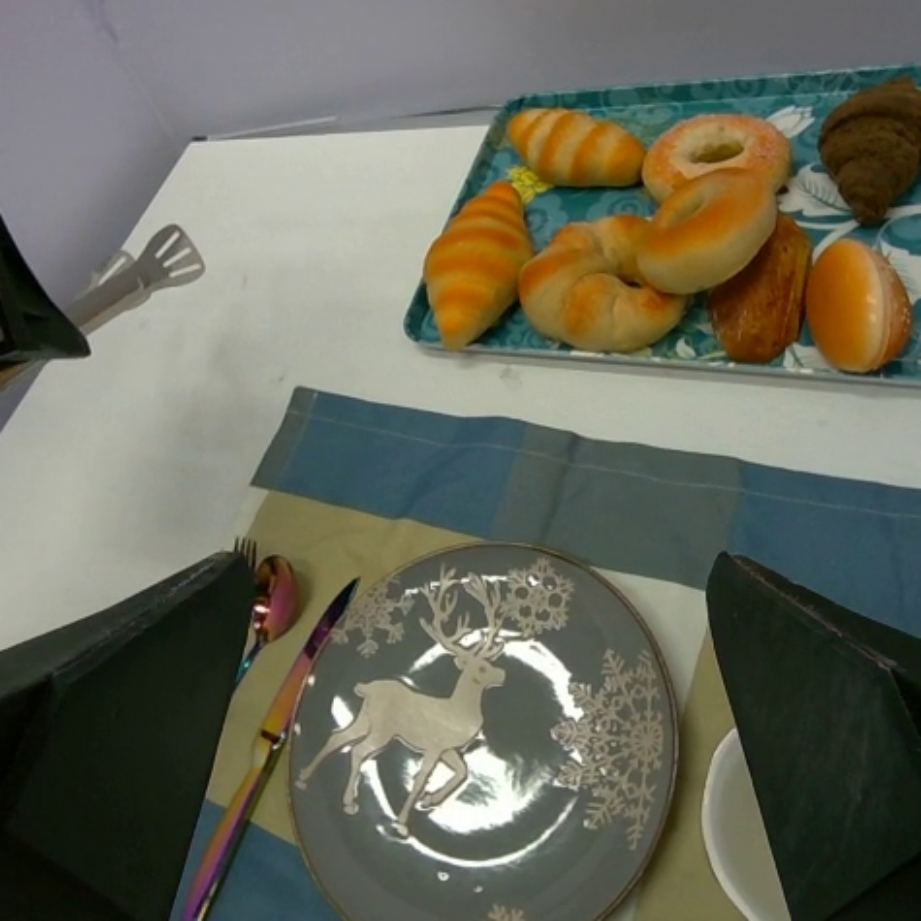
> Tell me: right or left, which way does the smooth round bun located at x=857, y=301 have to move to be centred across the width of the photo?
left
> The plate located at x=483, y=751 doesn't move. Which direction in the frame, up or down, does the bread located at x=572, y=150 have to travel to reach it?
down
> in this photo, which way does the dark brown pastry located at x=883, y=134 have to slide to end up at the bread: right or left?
left
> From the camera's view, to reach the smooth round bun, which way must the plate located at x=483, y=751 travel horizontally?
right
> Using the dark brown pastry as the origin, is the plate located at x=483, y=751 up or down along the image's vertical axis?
down
